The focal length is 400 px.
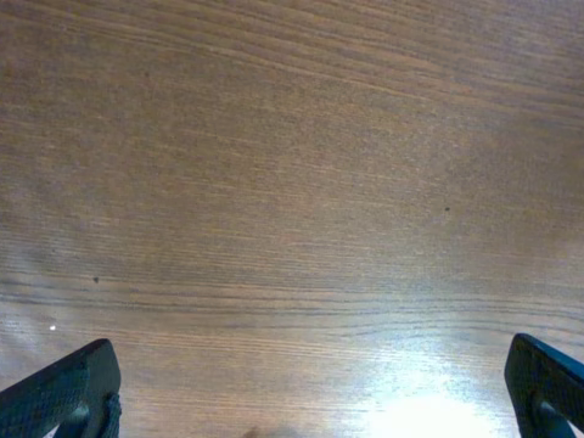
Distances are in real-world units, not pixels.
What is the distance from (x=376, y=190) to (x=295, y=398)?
0.163 meters

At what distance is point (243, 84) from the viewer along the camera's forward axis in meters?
0.238

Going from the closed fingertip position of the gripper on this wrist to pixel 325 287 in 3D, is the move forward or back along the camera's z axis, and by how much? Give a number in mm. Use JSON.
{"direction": "forward", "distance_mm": 177}

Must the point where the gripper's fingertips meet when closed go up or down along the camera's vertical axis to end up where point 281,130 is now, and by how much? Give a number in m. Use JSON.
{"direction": "up", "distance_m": 0.089}

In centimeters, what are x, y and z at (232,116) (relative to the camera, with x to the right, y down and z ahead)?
(-3.5, -6.2, 24.1)

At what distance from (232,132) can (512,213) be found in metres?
0.203

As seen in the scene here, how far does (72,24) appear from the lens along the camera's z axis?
22.3cm

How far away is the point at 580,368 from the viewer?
7.4cm

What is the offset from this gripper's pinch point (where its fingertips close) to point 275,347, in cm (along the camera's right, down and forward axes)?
(-1.6, 5.6, 18.3)

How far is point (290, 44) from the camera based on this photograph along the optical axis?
0.771ft

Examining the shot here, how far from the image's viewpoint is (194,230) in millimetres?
255

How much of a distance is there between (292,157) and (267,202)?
3.3 centimetres

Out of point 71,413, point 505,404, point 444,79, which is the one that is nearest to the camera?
point 71,413

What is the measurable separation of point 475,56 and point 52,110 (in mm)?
258

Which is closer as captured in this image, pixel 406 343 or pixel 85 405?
pixel 85 405

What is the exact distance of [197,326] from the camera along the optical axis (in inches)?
10.60

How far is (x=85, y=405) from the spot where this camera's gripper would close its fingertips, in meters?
0.049

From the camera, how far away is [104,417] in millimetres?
91

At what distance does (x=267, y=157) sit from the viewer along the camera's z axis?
0.248m

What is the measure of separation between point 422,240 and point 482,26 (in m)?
0.143

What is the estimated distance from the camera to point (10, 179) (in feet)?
0.779

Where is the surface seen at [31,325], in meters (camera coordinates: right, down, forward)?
(-0.165, 0.067, 0.258)

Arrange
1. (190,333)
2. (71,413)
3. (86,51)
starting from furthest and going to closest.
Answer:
(190,333) > (86,51) > (71,413)

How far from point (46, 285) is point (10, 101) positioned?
110 millimetres

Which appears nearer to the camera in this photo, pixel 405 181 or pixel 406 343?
pixel 405 181

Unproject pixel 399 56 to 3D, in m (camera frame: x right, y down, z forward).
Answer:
(0.067, -0.101, 0.242)

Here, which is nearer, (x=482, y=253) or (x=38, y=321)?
(x=38, y=321)
